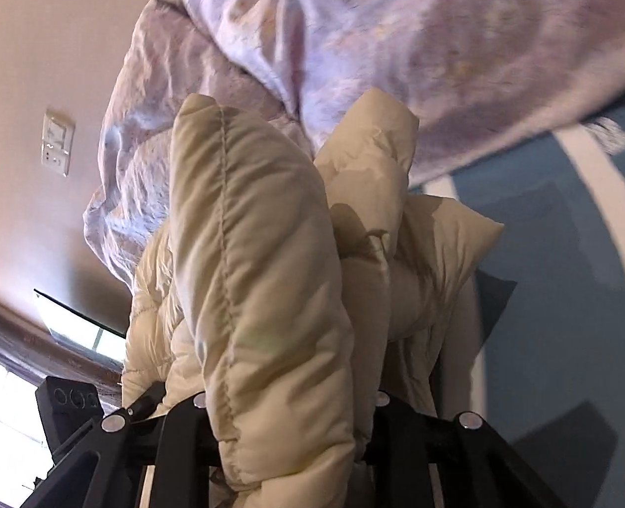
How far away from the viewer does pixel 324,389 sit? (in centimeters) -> 6.5
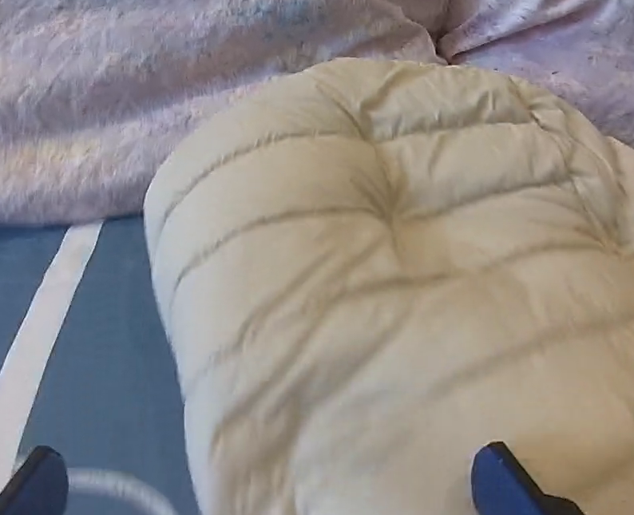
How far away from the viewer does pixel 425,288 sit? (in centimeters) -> 15.4
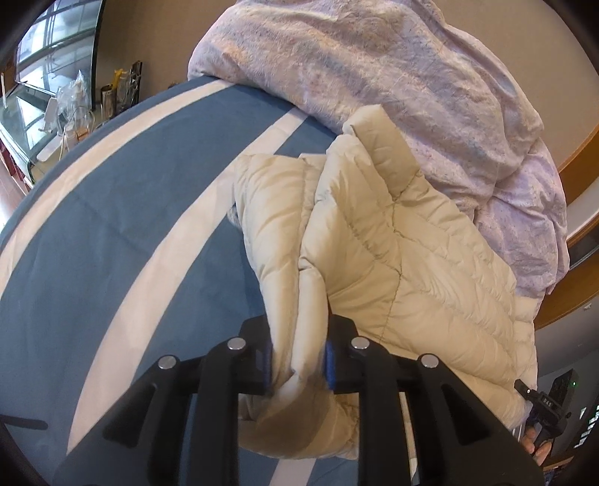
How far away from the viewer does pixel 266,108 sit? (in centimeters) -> 28.9
